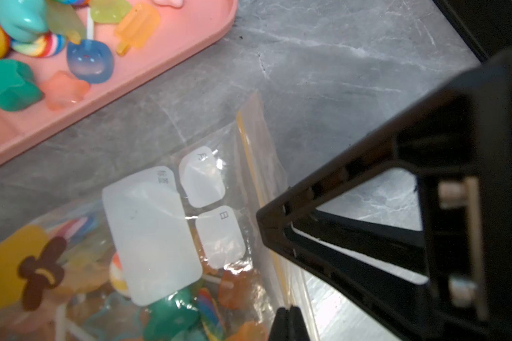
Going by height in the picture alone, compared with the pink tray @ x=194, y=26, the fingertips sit lower.
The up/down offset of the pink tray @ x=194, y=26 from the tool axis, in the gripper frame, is 0.111 meters up.
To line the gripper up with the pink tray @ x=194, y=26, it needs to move 0.061 meters to the left.
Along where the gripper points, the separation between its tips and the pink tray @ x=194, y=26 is 0.113 meters.
